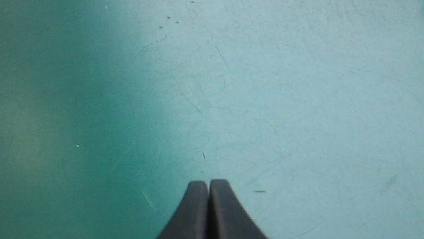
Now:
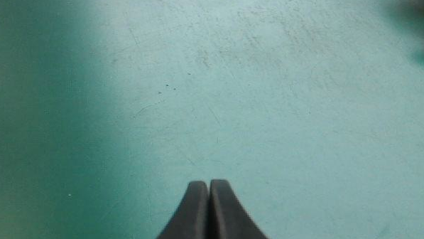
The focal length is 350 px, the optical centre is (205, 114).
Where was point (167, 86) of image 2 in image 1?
[168, 18]
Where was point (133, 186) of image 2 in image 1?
[139, 136]
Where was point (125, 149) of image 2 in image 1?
[128, 96]
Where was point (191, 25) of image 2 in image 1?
out of view
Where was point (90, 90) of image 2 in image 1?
[85, 25]
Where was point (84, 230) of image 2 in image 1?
[96, 182]
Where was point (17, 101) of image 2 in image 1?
[8, 39]
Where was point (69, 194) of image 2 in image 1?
[77, 145]
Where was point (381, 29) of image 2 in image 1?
out of view
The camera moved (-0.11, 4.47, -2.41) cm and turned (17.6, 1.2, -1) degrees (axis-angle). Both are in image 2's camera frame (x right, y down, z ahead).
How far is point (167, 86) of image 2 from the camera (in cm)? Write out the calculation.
Same point in image 1: (168, 18)
Lens distortion: small
Without the rotation = (168, 18) rotated by (-17.6, -1.2, 1) degrees = (163, 127)
Parallax in y = 127 - 86 = 41 px
Pixels from centre = 127 - 114 = 13 px
Depth = (focal length * move down - pixels from centre * move ahead) / parallax = (350 * 4.47 - 13 * (-2.41)) / 41 = (1564.5 - (-31.33)) / 41 = 1595.83 / 41 = 38.9 cm
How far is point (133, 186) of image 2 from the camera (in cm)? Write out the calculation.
Same point in image 1: (139, 136)
Lens distortion: small
Without the rotation = (139, 136) rotated by (-17.6, -1.2, 1) degrees = (125, 249)
Parallax in y = 249 - 186 = 63 px
Pixels from centre = 249 - 114 = 135 px
Depth = (focal length * move down - pixels from centre * move ahead) / parallax = (350 * 4.47 - 135 * (-2.41)) / 63 = (1564.5 - (-325.35)) / 63 = 1889.85 / 63 = 30.0 cm
